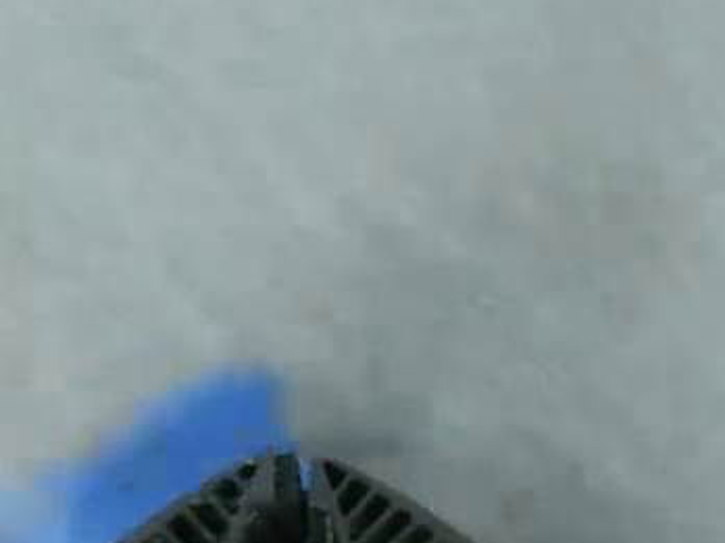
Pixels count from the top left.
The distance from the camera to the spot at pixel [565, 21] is 14in.
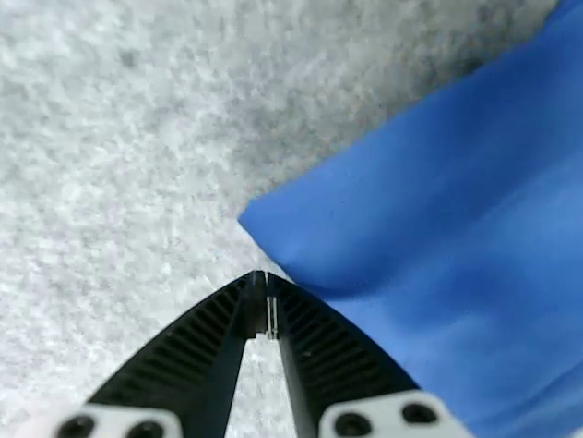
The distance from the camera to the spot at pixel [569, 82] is 4in.
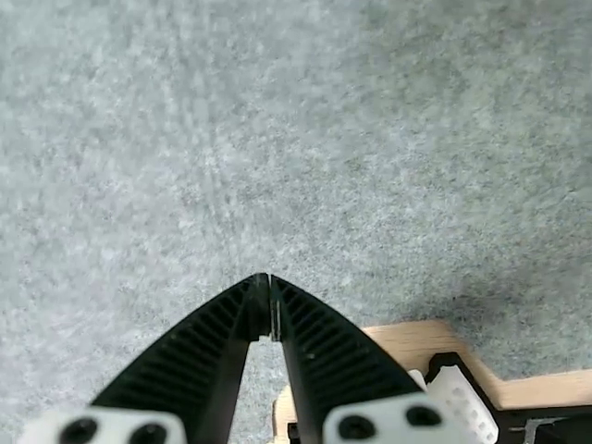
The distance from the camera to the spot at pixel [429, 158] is 8in.
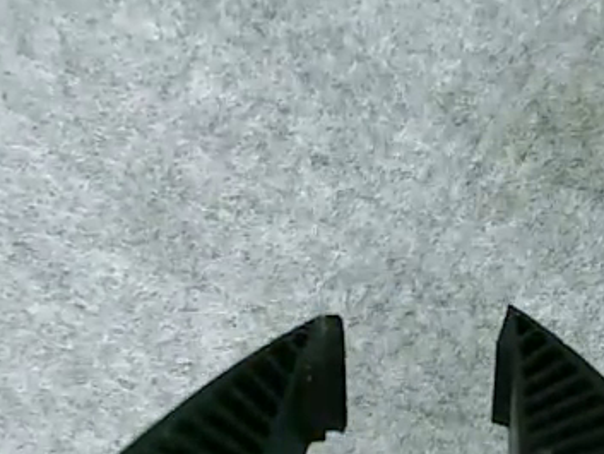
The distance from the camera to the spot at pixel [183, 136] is 8in.
